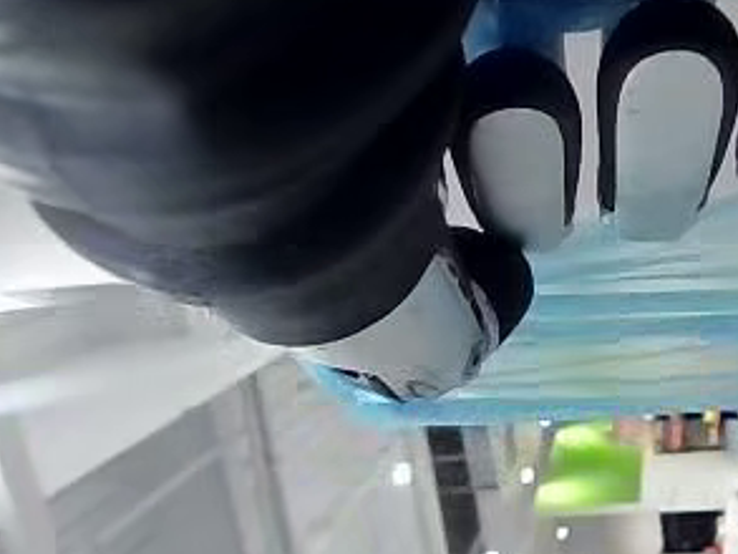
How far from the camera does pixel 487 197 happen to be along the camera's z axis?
0.10 metres

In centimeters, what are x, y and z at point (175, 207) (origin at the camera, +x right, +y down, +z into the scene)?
(-1.4, -0.5, 6.2)

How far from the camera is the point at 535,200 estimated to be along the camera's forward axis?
0.328 feet

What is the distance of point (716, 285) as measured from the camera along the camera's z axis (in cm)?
13.5

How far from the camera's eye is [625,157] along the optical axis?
92 mm

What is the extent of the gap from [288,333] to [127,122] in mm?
34

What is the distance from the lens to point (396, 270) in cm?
8.1

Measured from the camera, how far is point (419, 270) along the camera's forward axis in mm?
86

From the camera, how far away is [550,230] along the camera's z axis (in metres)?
0.11

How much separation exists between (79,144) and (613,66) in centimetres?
5.6

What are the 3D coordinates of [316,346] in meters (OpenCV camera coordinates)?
(-0.006, 0.008, 0.090)

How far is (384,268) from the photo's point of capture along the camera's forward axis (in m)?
0.08

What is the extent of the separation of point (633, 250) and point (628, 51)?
4.8cm

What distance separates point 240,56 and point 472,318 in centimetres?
5.8

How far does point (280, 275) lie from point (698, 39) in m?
0.05

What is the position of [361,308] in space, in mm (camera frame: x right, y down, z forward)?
(0, 3, 84)

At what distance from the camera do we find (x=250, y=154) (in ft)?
0.19
